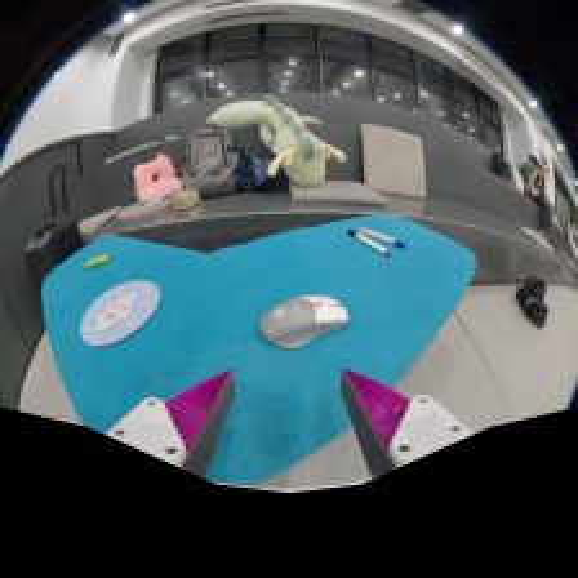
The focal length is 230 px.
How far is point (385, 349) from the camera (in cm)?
28.8
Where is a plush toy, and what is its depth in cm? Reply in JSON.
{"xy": [303, 156], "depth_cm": 93.0}
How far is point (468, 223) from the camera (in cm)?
89.2
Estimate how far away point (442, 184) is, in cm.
126.2
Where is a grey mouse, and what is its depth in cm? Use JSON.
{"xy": [298, 321], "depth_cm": 29.3}
